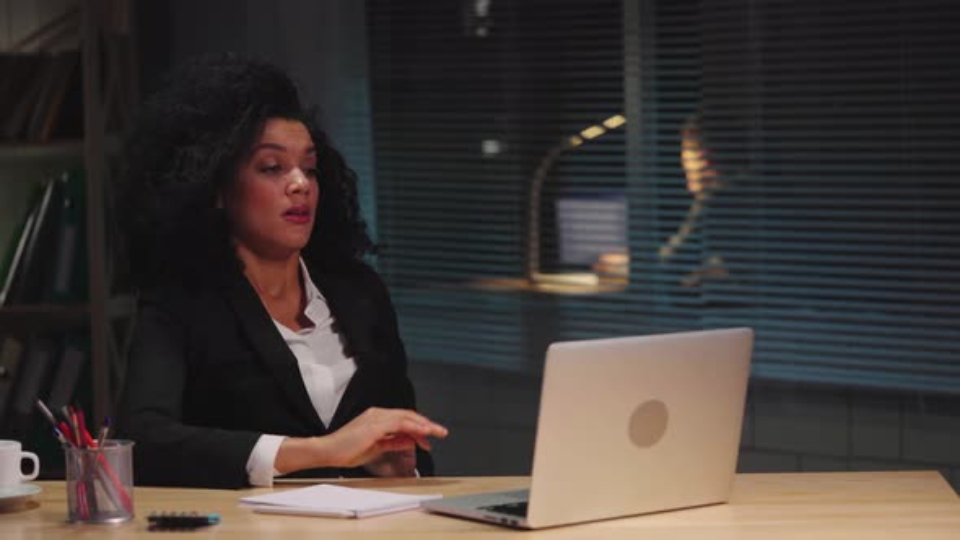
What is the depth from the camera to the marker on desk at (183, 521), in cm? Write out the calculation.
Edges: (146, 521), (219, 521)
Physical span across the line of sight ≈ 10.5 cm
Span in pixels = 219 - 146 = 73 px
Focal length ≈ 1470 px
Depth = focal length * physical span / span in pixels = 1470 * 10.5 / 73 = 211.4 cm
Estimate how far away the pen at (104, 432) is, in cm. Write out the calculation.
Edges: (108, 418), (99, 448)
Physical span across the line of sight ≈ 4.5 cm
Span in pixels = sqrt((108 - 99)^2 + (448 - 418)^2) = 31 px
Depth = focal length * physical span / span in pixels = 1470 * 4.5 / 31 = 213.4 cm
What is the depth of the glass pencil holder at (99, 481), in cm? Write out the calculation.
Edges: (109, 439), (109, 523)
Physical span across the line of sight ≈ 12.2 cm
Span in pixels = 523 - 439 = 84 px
Depth = focal length * physical span / span in pixels = 1470 * 12.2 / 84 = 213.5 cm
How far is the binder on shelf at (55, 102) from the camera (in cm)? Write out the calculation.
Edges: (69, 52), (35, 142)
Physical span across the line of sight ≈ 28.5 cm
Span in pixels = sqrt((69 - 35)^2 + (142 - 52)^2) = 96 px
Depth = focal length * physical span / span in pixels = 1470 * 28.5 / 96 = 436.4 cm
